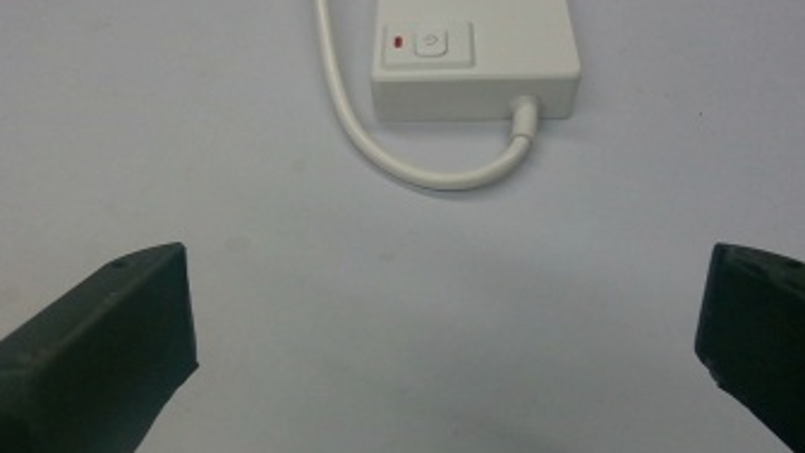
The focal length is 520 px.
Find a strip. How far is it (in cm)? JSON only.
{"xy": [475, 22], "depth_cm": 22.3}
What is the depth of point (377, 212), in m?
0.206
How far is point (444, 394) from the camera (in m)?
0.169
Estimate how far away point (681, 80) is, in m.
0.232
